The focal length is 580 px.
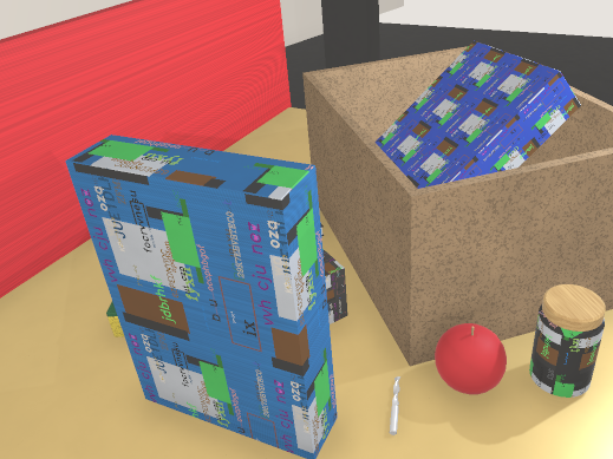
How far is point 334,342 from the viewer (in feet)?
2.257

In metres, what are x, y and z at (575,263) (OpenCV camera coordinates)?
(0.299, 0.038, 0.632)

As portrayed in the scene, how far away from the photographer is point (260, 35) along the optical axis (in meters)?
1.191

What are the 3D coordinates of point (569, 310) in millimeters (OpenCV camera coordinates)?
(251, 78, 544)

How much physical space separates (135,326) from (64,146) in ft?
1.316

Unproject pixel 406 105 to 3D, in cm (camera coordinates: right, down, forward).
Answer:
(16.1, -19.9, 91.5)

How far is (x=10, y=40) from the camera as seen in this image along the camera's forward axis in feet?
2.452

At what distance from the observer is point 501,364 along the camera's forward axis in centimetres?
57.5

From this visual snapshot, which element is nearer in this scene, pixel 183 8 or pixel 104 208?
pixel 104 208

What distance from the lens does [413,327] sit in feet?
2.020

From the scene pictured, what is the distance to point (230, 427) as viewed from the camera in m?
0.594

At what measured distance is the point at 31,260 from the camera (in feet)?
2.794

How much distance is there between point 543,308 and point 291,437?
0.901 feet

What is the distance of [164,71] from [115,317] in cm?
46.8

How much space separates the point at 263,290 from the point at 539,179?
0.295 meters

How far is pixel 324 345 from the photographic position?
526 mm

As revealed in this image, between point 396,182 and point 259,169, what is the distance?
171 millimetres

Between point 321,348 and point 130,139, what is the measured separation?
251 millimetres

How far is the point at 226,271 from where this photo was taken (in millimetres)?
467
